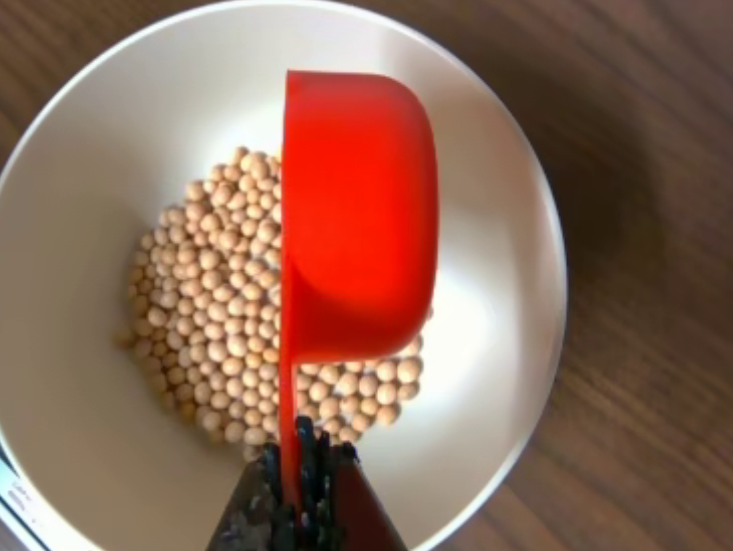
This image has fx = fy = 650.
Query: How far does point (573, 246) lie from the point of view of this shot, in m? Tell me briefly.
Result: The camera depth at point (573, 246) is 0.274 m.
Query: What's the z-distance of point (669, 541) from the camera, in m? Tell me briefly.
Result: Along the camera's viewing axis, point (669, 541) is 0.255 m out.
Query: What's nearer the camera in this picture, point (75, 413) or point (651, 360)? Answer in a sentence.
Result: Measured from the camera, the closer of point (75, 413) and point (651, 360) is point (75, 413).
